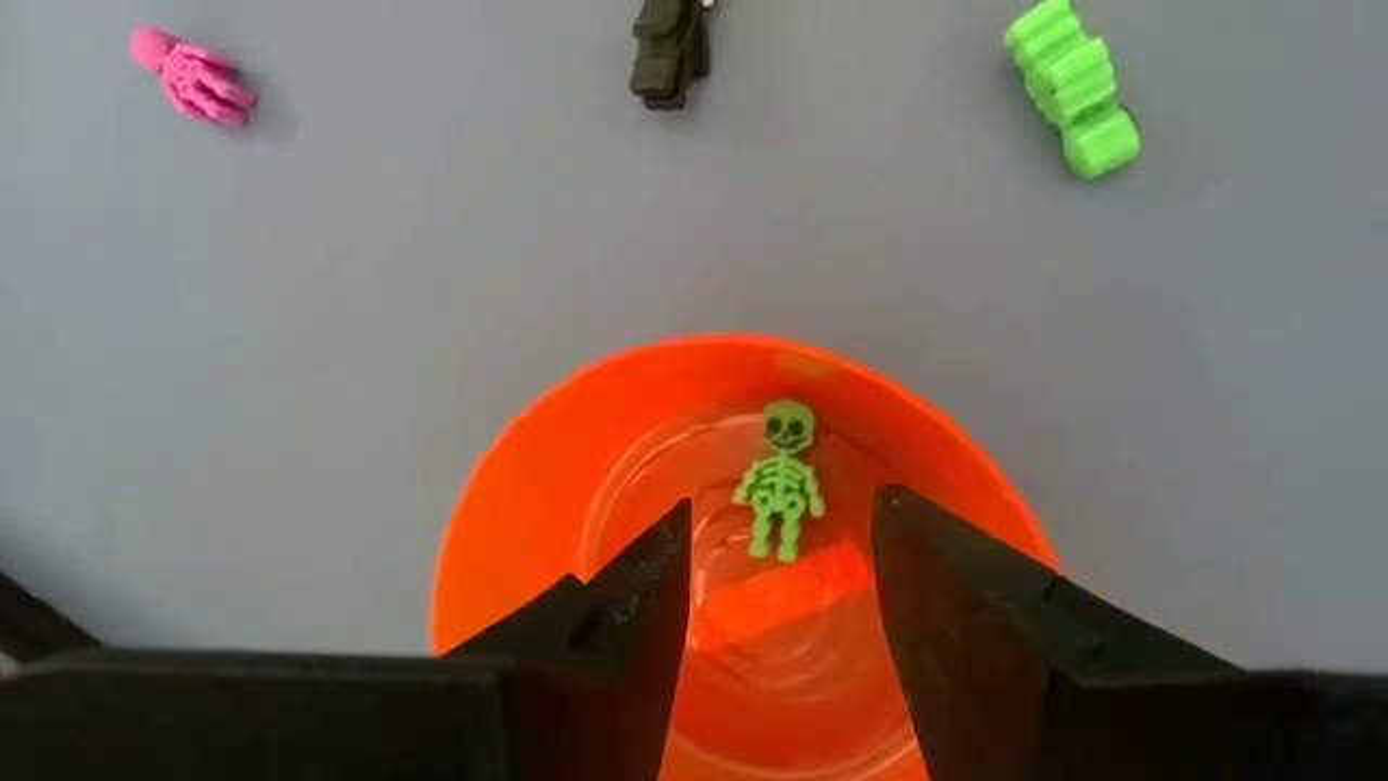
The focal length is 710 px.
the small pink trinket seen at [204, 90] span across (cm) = 1.8
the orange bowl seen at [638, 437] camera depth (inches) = 6.2
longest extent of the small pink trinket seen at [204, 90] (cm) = 3.6
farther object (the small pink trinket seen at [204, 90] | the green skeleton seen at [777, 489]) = small pink trinket
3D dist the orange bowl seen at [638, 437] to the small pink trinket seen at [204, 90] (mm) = 162
